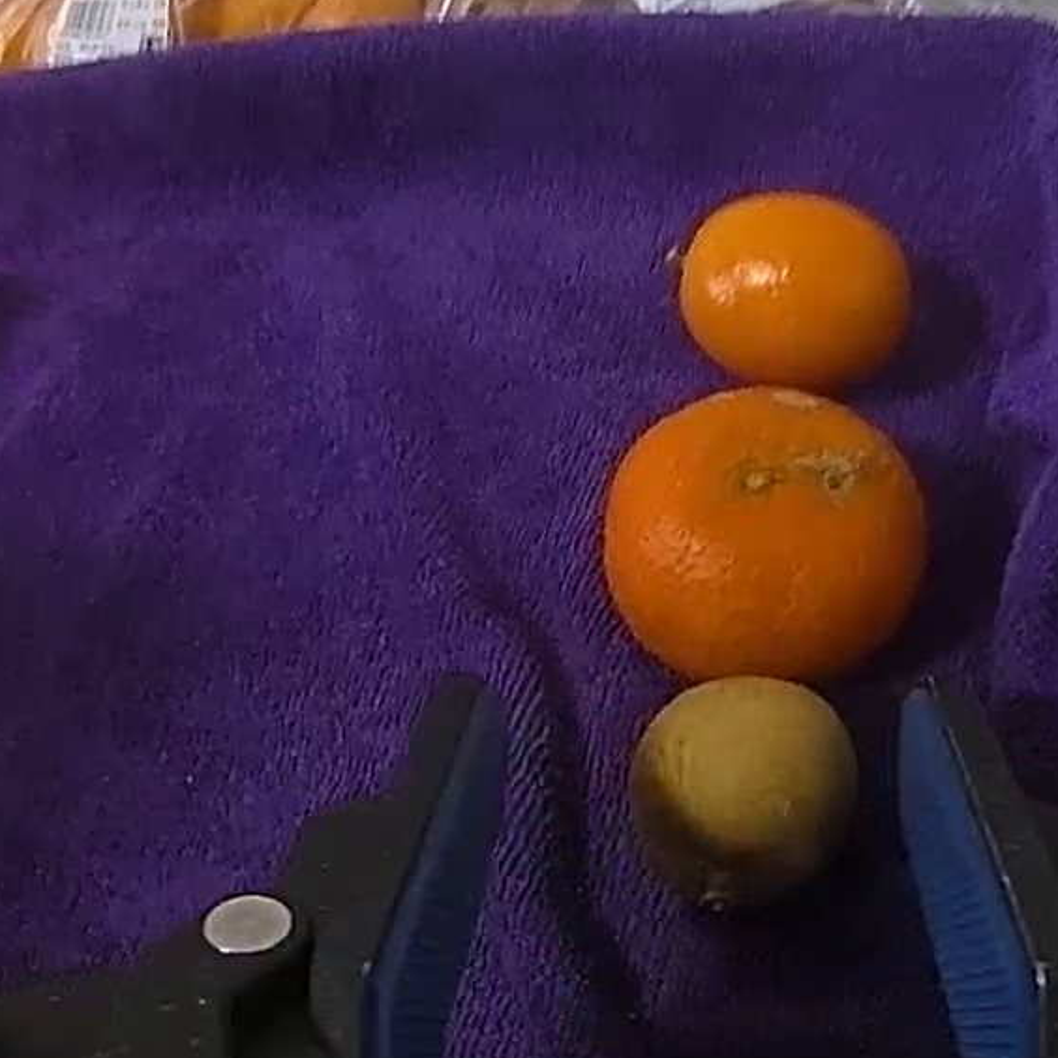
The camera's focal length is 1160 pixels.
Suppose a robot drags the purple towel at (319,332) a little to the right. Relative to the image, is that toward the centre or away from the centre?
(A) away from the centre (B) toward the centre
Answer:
B
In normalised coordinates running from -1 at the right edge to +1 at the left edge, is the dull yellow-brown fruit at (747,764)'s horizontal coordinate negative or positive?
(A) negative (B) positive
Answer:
A
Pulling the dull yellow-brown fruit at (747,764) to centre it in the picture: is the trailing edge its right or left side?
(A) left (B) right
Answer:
B
